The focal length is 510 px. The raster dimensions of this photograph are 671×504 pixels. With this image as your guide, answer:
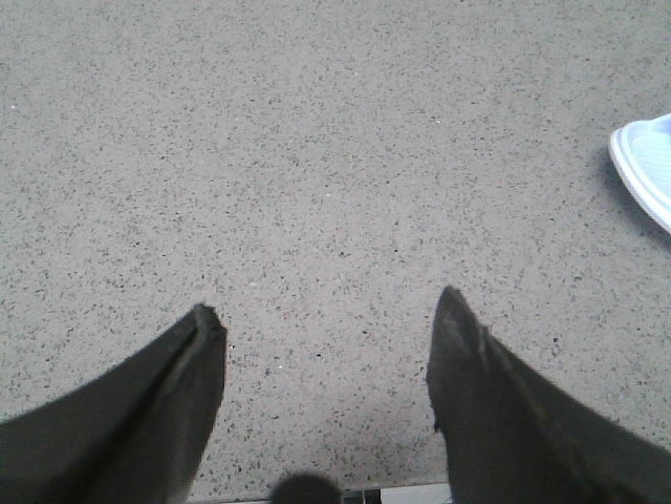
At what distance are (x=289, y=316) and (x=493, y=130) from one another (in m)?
0.192

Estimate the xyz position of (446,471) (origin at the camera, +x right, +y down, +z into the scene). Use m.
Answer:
(0.053, 0.117, 0.249)

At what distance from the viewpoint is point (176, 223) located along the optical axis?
34.1 cm

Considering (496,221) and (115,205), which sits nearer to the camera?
(496,221)

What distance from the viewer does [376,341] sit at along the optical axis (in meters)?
0.286

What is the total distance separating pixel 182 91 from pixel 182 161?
7.2cm

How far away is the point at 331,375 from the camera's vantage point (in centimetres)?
27.8

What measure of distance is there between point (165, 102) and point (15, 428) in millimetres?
370

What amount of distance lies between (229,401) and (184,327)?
19.1cm

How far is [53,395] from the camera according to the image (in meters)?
0.285

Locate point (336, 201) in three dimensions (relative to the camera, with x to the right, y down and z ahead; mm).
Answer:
(0, -18, 340)

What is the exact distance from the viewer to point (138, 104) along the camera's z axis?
40.4 cm

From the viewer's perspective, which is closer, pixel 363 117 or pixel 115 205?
pixel 115 205

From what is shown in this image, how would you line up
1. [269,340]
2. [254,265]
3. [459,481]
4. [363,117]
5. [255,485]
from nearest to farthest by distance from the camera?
1. [459,481]
2. [255,485]
3. [269,340]
4. [254,265]
5. [363,117]

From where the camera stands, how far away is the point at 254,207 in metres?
0.342

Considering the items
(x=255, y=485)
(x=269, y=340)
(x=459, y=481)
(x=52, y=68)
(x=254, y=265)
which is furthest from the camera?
(x=52, y=68)

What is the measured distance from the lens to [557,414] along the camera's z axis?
0.249 feet

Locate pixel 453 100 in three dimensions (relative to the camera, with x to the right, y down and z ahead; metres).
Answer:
(0.086, -0.094, 0.380)

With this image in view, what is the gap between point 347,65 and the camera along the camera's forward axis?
0.409 m

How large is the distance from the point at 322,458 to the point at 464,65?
29.8 centimetres

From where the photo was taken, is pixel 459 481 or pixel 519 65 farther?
pixel 519 65

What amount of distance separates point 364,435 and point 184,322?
0.186m

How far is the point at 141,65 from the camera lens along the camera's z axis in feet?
1.405
